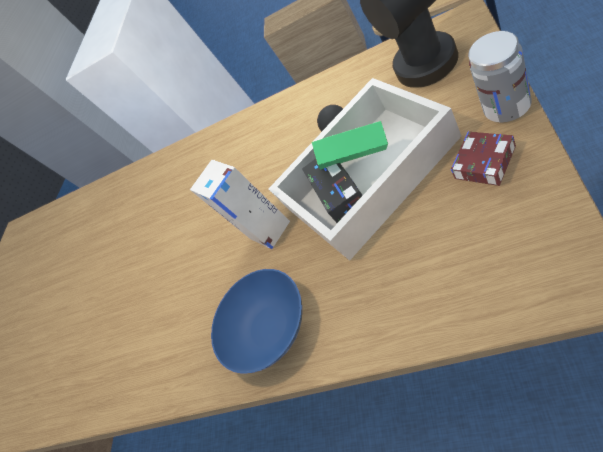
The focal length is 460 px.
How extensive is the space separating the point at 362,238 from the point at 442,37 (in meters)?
0.458

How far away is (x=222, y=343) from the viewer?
802 millimetres

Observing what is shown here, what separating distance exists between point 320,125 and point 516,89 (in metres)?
0.376

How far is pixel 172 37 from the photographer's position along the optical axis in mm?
1694

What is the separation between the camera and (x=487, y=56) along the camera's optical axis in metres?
0.680

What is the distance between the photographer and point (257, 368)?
74.5cm

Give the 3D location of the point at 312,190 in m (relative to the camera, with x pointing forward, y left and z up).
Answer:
(0.916, -0.022, 0.072)

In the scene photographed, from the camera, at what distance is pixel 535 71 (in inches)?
69.45

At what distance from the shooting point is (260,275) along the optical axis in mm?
827

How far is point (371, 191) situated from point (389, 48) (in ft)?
1.496

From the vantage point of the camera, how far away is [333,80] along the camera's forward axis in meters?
1.067

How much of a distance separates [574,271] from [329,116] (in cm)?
52.1

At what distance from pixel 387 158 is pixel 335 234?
8.50 inches

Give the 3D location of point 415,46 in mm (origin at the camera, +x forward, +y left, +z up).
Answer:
(855, -219, 345)

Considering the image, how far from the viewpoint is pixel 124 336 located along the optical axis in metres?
0.984

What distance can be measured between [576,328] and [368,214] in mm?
336

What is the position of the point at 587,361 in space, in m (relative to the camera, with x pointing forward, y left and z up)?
(1.219, -0.770, -0.364)

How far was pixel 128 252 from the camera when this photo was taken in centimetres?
113.0
